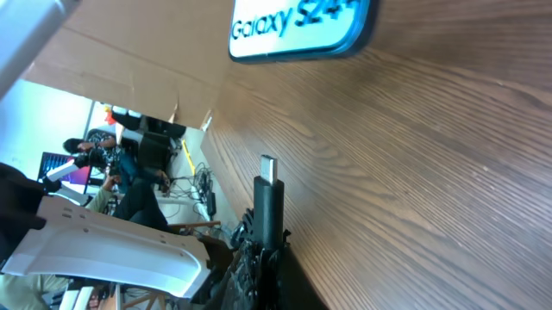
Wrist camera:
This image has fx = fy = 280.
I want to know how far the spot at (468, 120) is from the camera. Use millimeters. 299 mm.
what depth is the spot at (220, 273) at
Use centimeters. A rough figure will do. 36 cm.
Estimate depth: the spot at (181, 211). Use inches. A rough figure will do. 127 in.
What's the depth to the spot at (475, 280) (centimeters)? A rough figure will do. 27 cm.
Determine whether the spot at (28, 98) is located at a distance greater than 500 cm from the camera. No.
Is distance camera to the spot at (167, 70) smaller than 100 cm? Yes.
